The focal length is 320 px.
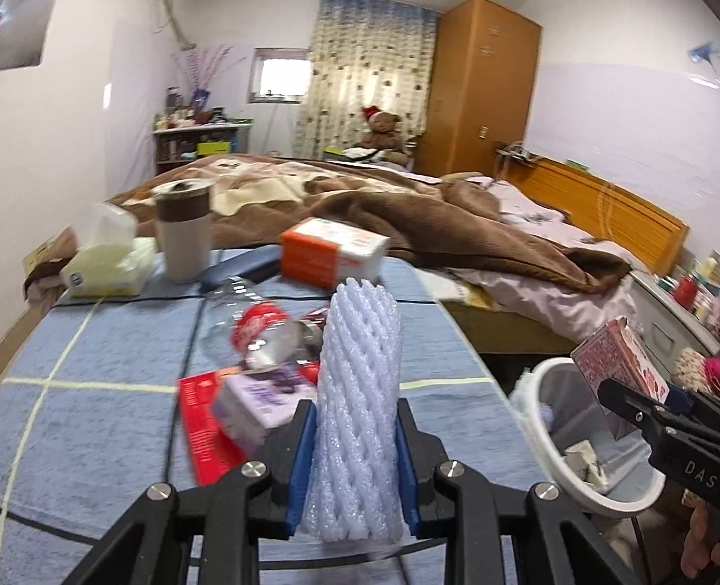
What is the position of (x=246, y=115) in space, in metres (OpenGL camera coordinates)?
(-0.944, 1.542, -2.307)

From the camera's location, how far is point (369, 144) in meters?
2.47

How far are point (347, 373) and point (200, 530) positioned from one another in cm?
7.4

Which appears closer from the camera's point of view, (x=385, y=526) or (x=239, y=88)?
(x=385, y=526)

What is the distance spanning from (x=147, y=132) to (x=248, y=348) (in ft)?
8.00

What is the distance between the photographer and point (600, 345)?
155mm

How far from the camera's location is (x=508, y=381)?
1.05 meters

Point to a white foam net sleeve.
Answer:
[359, 405]

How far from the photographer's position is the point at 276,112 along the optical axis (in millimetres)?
2353

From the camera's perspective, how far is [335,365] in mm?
120

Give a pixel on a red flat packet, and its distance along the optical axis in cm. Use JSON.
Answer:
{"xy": [205, 426], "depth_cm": 20.5}

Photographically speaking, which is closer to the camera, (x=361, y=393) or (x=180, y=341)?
(x=361, y=393)

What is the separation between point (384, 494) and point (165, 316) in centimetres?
34.7

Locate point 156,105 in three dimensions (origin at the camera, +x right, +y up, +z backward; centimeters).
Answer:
(-152.0, 148.7, -176.4)

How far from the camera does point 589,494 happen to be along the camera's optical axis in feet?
0.62

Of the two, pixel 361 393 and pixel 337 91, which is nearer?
pixel 361 393

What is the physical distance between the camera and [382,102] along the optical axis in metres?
2.39

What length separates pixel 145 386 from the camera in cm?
24.0

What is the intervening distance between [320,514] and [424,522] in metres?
0.03

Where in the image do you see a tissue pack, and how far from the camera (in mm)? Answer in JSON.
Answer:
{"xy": [106, 265], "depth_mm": 329}
